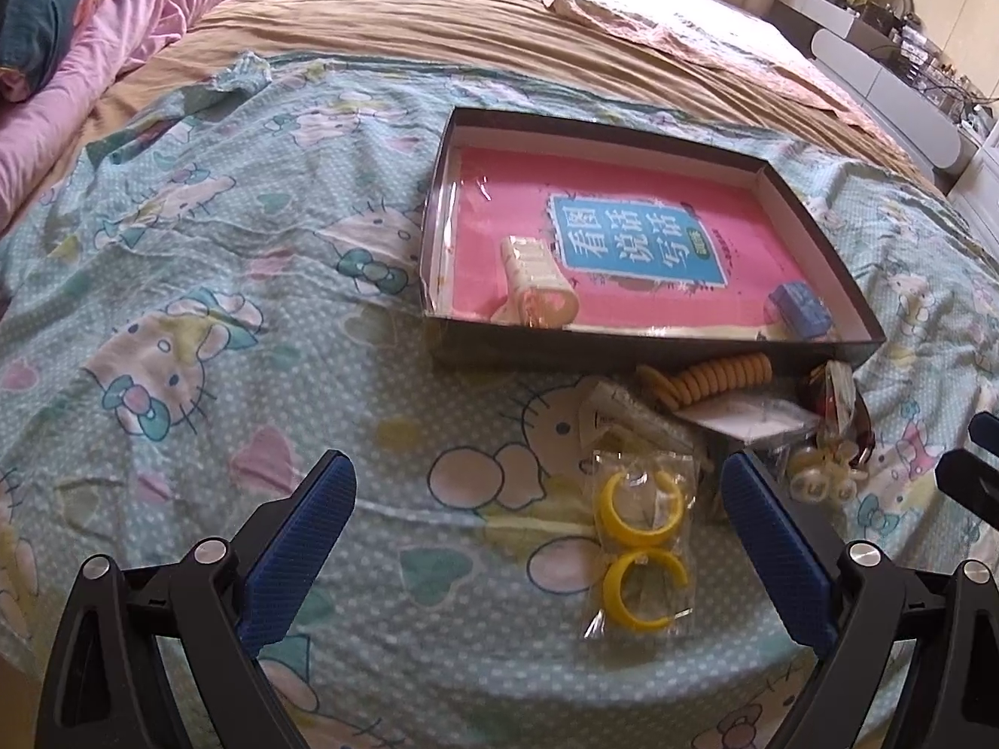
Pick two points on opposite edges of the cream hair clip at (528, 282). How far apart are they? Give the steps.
True span ~ 2.7 cm
Edge pixels: (508, 286), (564, 277)
Span in the image = sqrt((564 - 508)**2 + (286 - 277)**2) = 57 px
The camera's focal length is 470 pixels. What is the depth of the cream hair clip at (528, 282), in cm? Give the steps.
Depth = focal length * true span / span in the image = 470 * 2.7 / 57 = 22.3 cm
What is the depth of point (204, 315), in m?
0.215
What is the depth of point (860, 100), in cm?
144.5
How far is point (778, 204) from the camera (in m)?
0.379
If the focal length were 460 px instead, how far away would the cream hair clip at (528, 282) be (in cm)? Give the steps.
Depth = focal length * true span / span in the image = 460 * 2.7 / 57 = 21.8 cm
